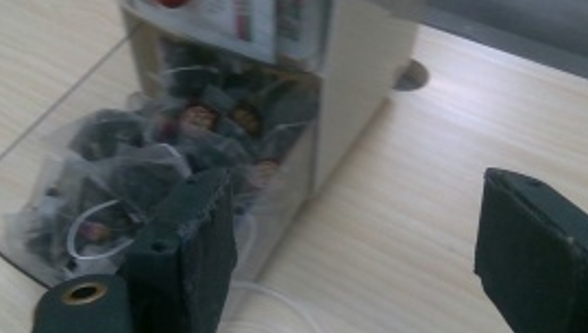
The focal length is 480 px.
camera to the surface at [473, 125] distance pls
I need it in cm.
It's roughly 34.8 cm from the lens.
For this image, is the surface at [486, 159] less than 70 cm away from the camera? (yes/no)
Yes
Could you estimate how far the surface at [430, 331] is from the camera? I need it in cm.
Roughly 24.0 cm from the viewpoint.
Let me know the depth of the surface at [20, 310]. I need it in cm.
Close to 24.3 cm.
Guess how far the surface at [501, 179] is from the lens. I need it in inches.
Its depth is about 3.6 in.
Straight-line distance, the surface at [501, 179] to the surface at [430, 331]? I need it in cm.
Roughly 17.4 cm.
